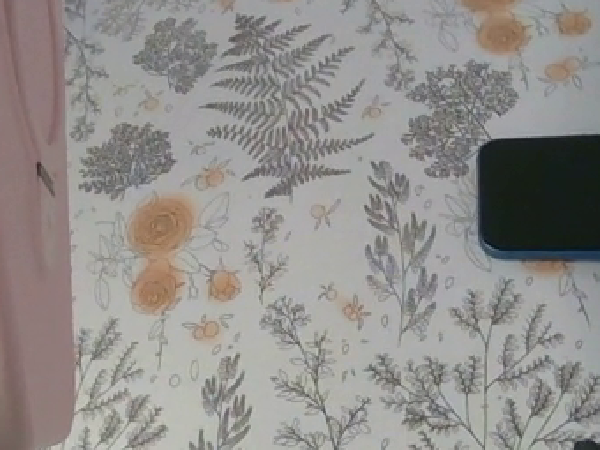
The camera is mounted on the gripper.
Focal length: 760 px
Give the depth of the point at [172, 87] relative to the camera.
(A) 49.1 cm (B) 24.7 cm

(A) 49.1 cm

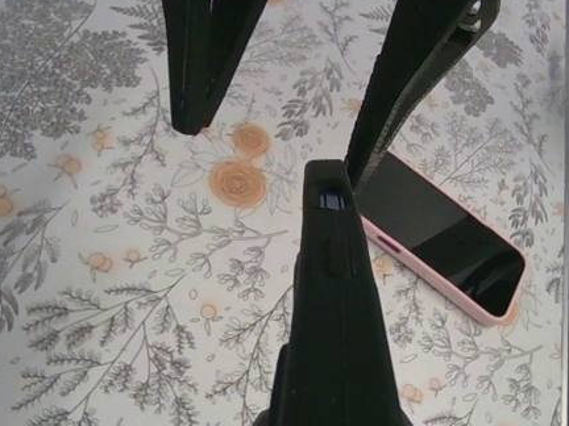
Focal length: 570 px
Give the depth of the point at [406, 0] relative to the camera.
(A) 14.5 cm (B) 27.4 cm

(A) 14.5 cm

